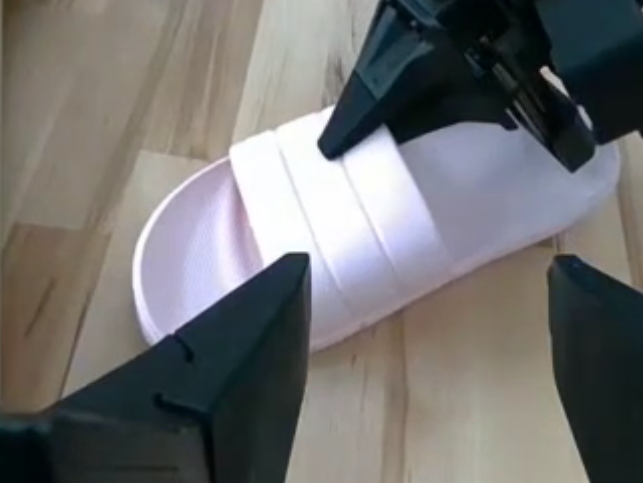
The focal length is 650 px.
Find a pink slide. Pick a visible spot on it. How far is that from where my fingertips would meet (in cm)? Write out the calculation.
Where the fingertips would meet: pixel (440, 288), depth: about 11.0 cm
Pink slide: pixel (400, 216), depth: about 26.7 cm
Forward = object depth - fingertip depth = 26.7 - 11.0 = 15.7 cm
Right of the fingertips: about -0.2 cm
Down from the fingertips: about -0.2 cm
Straight-line distance = sqrt(forward^2 + right^2 + down^2) = sqrt(15.7^2 + (-0.2)^2 + (-0.2)^2) = 15.7 cm
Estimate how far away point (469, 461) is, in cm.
28.0
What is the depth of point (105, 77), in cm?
35.3
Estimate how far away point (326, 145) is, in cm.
28.4
